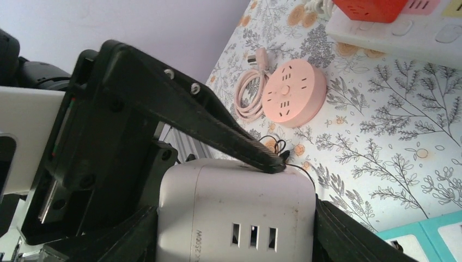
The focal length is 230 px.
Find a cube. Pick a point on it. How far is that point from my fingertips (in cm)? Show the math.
Where the fingertips would meet: pixel (236, 216), depth ≈ 9.5 cm
Cube: pixel (240, 197), depth ≈ 8.2 cm
Forward = object depth - fingertip depth = 8.2 - 9.5 = -1.3 cm
Right of the fingertips ≈ 0.1 cm
Down from the fingertips ≈ -1.2 cm
Straight-line distance = √(forward² + right² + down²) = √((-1.3)² + 0.1² + (-1.2)²) = 1.8 cm
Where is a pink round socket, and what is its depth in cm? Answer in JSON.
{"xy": [295, 93], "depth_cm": 33.5}
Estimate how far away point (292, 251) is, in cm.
7.8
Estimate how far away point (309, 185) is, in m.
0.085
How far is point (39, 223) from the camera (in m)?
0.110
